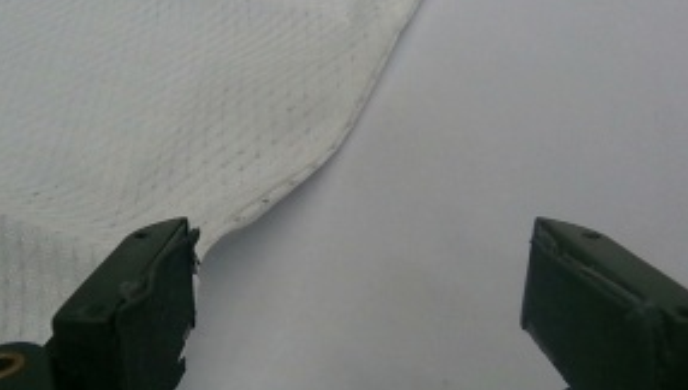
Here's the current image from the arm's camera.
So how far away from us is the surface at (22, 292) in this picture? (in m)

0.162 m

camera to the surface at (152, 239) distance pls
(in m)

0.092 m

The surface at (376, 73) or the surface at (631, 340), farther from camera?

The surface at (376, 73)

So is the surface at (241, 261) further from the camera than 0.3 m, would you say? (yes/no)

No

